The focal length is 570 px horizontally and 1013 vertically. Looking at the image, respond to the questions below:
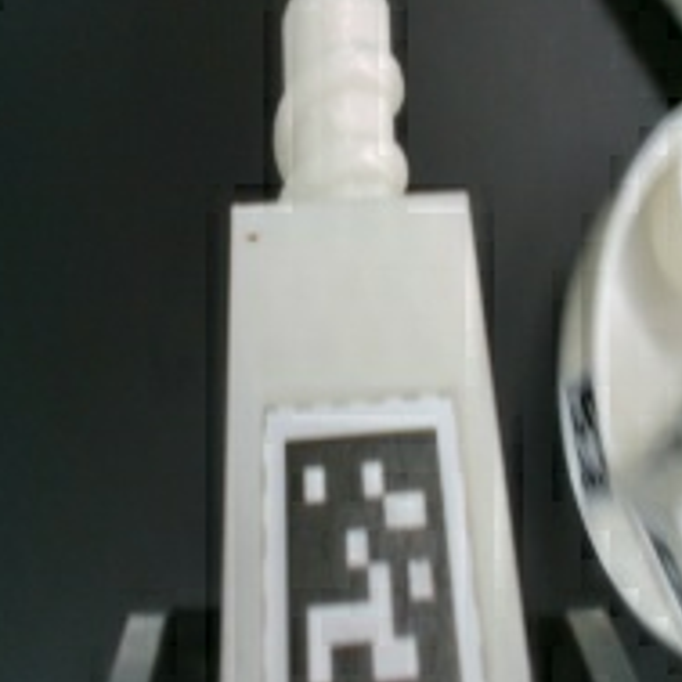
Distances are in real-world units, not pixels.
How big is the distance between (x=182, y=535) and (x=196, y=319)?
43 mm

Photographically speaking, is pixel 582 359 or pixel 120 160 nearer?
pixel 582 359

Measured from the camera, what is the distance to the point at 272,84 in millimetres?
213

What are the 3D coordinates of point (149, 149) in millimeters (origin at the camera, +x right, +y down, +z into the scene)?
(-71, -40, 212)

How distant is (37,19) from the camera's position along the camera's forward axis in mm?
219

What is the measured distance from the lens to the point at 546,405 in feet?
0.644

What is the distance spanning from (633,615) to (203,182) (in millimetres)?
169

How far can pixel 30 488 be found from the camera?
19.8 cm

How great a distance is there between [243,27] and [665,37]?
0.510 feet

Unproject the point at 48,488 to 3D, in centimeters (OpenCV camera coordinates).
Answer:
(-10.2, 2.9, 19.8)

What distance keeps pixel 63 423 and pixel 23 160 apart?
6.0 cm

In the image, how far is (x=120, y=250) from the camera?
0.207 meters

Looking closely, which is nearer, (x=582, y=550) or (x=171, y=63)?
(x=582, y=550)

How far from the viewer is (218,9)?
217 mm

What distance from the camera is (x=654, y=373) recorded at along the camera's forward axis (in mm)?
189

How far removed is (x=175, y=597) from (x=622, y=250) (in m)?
0.164

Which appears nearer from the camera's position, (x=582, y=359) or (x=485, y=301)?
(x=582, y=359)

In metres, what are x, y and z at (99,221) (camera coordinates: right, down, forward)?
(-0.089, -0.025, 0.209)

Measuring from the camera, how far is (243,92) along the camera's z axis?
213 mm

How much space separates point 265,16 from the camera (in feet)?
0.710

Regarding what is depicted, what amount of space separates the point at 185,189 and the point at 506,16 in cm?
12.5
